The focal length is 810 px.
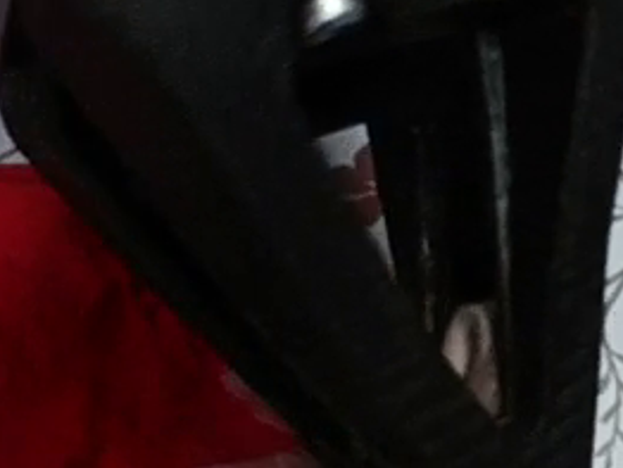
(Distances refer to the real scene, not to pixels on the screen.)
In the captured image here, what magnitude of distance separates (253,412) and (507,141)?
57mm

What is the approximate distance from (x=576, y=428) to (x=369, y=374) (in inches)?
1.22

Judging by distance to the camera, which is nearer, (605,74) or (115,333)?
(605,74)

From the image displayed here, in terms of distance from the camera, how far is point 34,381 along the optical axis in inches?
4.67

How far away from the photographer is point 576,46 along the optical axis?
2.93 inches

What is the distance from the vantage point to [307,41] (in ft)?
0.203

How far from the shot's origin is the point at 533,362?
0.086 meters

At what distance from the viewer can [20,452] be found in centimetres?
11.3

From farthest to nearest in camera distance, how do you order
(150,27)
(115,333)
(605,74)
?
(115,333), (605,74), (150,27)

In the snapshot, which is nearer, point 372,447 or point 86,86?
point 86,86

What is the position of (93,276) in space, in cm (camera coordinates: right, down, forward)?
(-3.5, 0.7, 12.7)

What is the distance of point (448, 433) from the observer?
8.0 centimetres

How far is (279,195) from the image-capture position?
64 millimetres

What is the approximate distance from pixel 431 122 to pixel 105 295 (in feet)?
0.203

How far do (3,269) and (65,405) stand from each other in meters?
0.024

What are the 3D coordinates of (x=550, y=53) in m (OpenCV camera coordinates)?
(0.024, -0.018, 0.077)

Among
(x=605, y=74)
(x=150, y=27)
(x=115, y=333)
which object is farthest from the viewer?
(x=115, y=333)

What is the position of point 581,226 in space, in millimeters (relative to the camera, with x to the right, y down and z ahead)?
(28, -1, 81)

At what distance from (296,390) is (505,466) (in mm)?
25

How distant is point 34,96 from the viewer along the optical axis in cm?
7.4

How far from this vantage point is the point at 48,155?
80 millimetres
